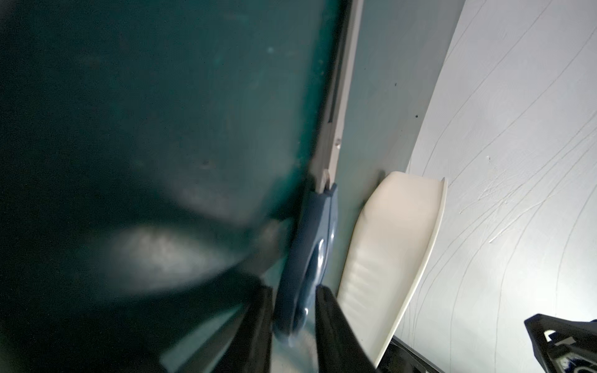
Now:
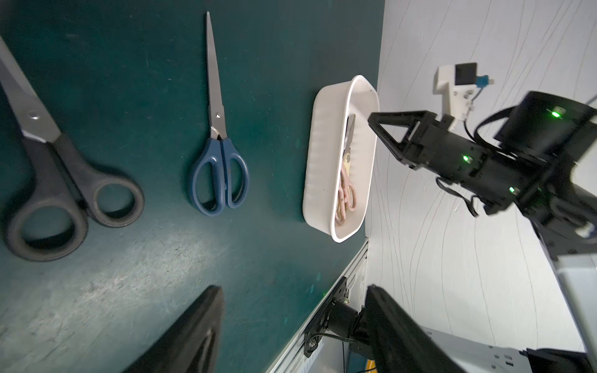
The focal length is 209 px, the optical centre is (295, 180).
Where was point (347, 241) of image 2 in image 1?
hidden
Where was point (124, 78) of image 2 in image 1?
[149, 30]
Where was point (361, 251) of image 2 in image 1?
hidden
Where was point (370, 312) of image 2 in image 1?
on the gripper
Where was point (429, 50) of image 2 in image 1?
[508, 53]
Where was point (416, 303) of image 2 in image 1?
[418, 324]
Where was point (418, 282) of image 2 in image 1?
[426, 305]
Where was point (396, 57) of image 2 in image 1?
[463, 54]
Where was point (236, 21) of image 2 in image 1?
out of view
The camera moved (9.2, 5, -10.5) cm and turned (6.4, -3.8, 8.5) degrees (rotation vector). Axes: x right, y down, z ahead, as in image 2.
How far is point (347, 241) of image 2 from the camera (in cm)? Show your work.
Same point in image 1: hidden, so can't triangulate
Depth by eye ~ 55.8 cm
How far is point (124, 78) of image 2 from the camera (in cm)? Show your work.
Same point in image 1: (149, 30)
Lens distortion: small, but non-square pixels can throw off triangulation
Depth by eye ~ 14.2 cm
